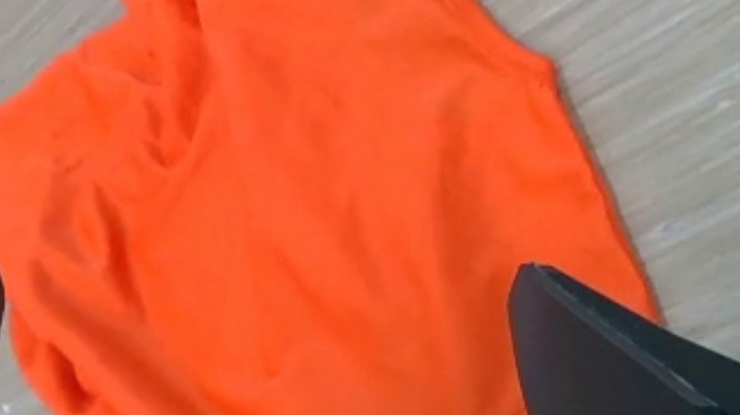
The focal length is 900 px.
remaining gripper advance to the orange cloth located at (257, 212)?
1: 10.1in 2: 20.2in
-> 1
